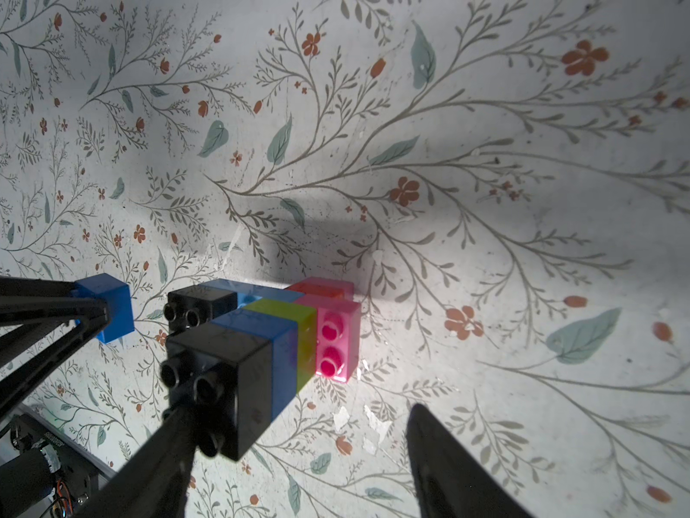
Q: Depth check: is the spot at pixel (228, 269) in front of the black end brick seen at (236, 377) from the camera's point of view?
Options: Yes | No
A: No
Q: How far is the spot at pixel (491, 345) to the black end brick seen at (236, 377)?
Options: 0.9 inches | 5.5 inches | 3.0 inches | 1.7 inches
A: 5.5 inches
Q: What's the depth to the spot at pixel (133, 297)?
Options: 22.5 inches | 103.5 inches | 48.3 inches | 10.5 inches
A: 10.5 inches
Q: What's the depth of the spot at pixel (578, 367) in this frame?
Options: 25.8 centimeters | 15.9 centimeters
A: 15.9 centimeters
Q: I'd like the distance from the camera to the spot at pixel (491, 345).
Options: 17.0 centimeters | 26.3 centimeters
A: 17.0 centimeters
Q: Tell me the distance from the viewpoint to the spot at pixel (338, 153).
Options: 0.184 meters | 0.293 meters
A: 0.184 meters
